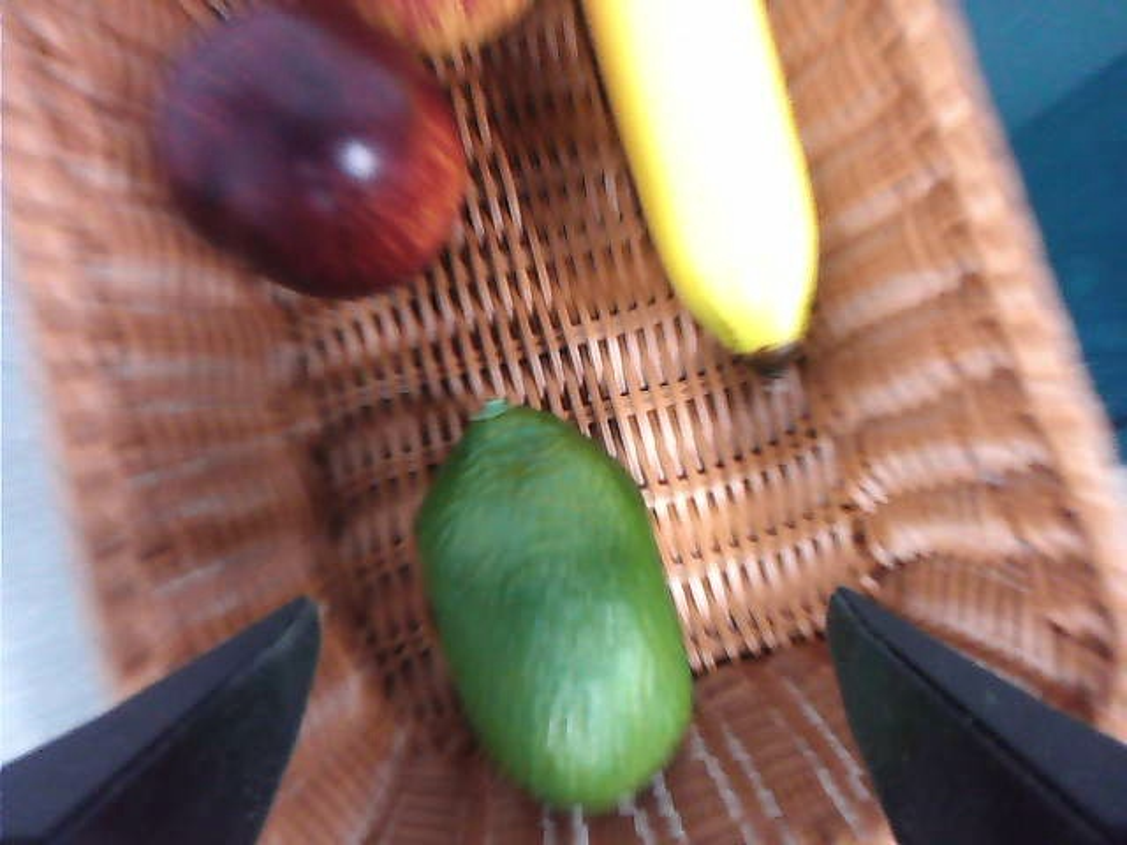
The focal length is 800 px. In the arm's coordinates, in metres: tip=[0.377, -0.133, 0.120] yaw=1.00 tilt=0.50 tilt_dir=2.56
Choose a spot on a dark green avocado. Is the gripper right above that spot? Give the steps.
Dark green avocado: at (555, 608)
Where the gripper would land: (581, 599)
Offset right in the picture ≈ -0.005 m
Offset up in the picture ≈ -0.001 m
Picture right, in the arm's axes = (cos(yaw), sin(yaw)) = (cos(1.00), sin(1.00)) = (0.540, 0.841)
Picture up, in the arm's axes = (-sin(yaw), cos(yaw)) = (-0.841, 0.540)
Move = offset right × picture right + offset up × picture up = -0.005 × (0.540, 0.841) + (-0.001) × (-0.841, 0.540) = (-0.002, -0.005) m
Target = tip + move = (0.377, -0.133) + (-0.002, -0.005) = (0.375, -0.138) m
Distance to move = √((-0.002)² + (-0.005)²) = 0.005 m
Lined up (within 0.02 m)? 0.005 < 0.02, so yes
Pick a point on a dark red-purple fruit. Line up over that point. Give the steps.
Dark red-purple fruit: at (312, 148)
Where the gripper would land: (581, 599)
Offset right in the picture ≈ -0.053 m
Offset up in the picture ≈ 0.090 m
Picture right, in the arm's axes = (cos(yaw), sin(yaw)) = (cos(1.00), sin(1.00)) = (0.540, 0.841)
Picture up, in the arm's axes = (-sin(yaw), cos(yaw)) = (-0.841, 0.540)
Move = offset right × picture right + offset up × picture up = -0.053 × (0.540, 0.841) + 0.090 × (-0.841, 0.540) = (-0.104, 0.004) m
Target = tip + move = (0.377, -0.133) + (-0.104, 0.004) = (0.273, -0.129) m
Distance to move = √((-0.104)² + 0.004²) = 0.104 m
Lined up before moving (within 0.02 m)? 0.104 ≥ 0.02, so no
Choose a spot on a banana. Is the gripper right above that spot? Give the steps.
Banana: at (708, 159)
Where the gripper would land: (581, 599)
Offset right in the picture ≈ 0.030 m
Offset up in the picture ≈ 0.099 m
Picture right, in the arm's axes = (cos(yaw), sin(yaw)) = (cos(1.00), sin(1.00)) = (0.540, 0.841)
Picture up, in the arm's axes = (-sin(yaw), cos(yaw)) = (-0.841, 0.540)
Move = offset right × picture right + offset up × picture up = 0.030 × (0.540, 0.841) + 0.099 × (-0.841, 0.540) = (-0.067, 0.079) m
Target = tip + move = (0.377, -0.133) + (-0.067, 0.079) = (0.310, -0.054) m
Distance to move = √((-0.067)² + 0.079²) = 0.104 m
Lined up (within 0.02 m)? 0.104 ≥ 0.02, so no
